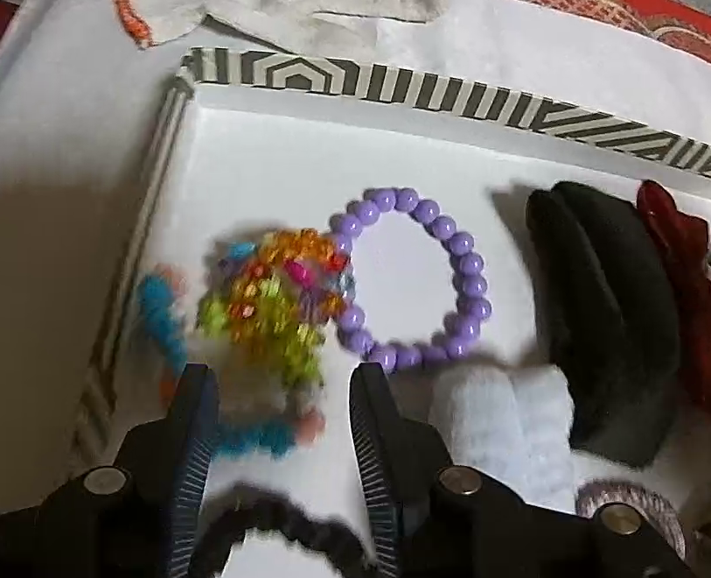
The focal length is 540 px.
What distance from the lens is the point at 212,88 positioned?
20.5 centimetres

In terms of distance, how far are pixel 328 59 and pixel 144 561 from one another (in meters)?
0.180

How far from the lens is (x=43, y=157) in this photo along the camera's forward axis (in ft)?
0.650

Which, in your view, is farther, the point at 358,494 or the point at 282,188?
the point at 282,188

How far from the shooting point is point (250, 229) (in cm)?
19.8

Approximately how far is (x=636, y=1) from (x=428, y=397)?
34.7cm

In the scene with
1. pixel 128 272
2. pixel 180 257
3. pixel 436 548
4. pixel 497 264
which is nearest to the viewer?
pixel 436 548

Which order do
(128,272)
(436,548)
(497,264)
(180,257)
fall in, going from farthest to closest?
(497,264), (180,257), (128,272), (436,548)

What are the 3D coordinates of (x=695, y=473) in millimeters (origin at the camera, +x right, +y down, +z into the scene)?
(148, 81, 189)

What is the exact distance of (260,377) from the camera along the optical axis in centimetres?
17.5

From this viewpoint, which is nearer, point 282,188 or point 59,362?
point 59,362

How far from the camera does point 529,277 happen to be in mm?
210

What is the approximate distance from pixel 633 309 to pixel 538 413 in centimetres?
6.2

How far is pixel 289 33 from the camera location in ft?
0.776

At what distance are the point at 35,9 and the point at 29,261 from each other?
0.187m

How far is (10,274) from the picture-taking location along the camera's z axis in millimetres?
177

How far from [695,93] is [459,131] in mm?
210

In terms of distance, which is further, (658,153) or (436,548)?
(658,153)

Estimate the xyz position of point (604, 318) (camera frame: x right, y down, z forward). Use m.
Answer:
(0.090, 0.012, 0.179)

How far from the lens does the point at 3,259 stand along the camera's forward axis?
0.178 meters

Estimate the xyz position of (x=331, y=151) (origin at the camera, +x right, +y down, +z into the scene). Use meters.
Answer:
(-0.009, -0.056, 0.217)

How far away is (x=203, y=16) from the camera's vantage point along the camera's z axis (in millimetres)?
232

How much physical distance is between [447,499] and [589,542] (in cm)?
2.5
